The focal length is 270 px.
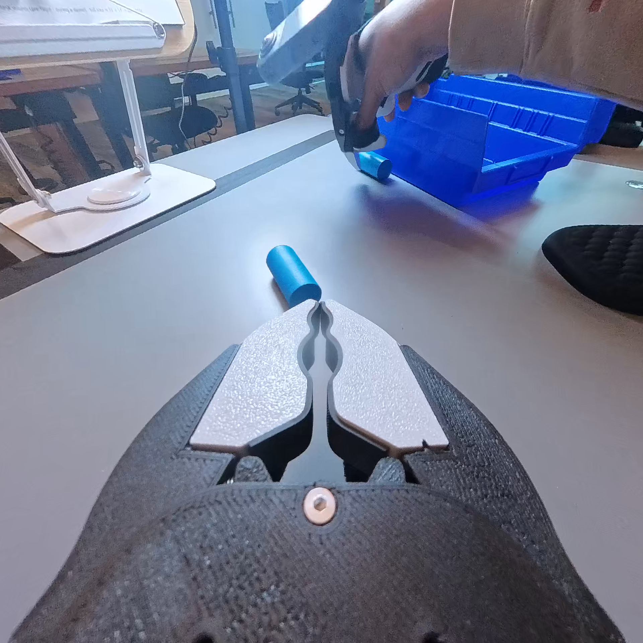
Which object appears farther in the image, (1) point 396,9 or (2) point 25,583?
(1) point 396,9

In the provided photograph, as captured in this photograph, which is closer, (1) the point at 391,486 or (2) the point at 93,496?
(1) the point at 391,486

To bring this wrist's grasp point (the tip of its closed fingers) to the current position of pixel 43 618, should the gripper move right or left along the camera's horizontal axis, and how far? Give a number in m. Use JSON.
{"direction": "left", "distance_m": 0.041}

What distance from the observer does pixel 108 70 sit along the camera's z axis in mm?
1069

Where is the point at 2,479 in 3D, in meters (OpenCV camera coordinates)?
(-0.175, 0.087, 0.148)

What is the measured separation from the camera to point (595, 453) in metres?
0.159

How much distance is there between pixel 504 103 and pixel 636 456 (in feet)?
1.690

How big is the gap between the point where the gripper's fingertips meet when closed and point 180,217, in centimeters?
29.2

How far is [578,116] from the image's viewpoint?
0.365m

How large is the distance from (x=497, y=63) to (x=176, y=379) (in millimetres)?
363

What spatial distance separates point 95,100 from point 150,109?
0.383 meters

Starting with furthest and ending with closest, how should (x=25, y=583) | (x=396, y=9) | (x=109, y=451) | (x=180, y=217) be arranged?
1. (x=180, y=217)
2. (x=396, y=9)
3. (x=109, y=451)
4. (x=25, y=583)

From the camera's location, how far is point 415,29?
236 mm

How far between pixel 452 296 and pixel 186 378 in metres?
0.233

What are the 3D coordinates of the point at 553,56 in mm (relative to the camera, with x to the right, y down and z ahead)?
(181, -207, 210)

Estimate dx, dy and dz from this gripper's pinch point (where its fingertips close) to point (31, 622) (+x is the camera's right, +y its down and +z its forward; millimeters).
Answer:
(-43, 53, -104)

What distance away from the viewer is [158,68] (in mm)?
1288

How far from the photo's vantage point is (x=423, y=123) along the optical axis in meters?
0.350

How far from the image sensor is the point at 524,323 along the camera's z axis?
0.228m

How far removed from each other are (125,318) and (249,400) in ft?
0.694

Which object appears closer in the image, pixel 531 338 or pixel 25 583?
pixel 25 583

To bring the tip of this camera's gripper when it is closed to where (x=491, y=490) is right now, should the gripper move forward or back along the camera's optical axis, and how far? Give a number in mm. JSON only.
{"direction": "back", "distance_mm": 88}

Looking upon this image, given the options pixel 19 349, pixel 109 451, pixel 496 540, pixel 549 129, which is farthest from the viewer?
pixel 549 129

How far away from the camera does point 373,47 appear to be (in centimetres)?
25.5

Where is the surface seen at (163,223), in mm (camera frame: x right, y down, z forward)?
(-194, -120, 331)

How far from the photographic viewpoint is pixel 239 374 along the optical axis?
83 mm

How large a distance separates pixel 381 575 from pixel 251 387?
5.2 cm
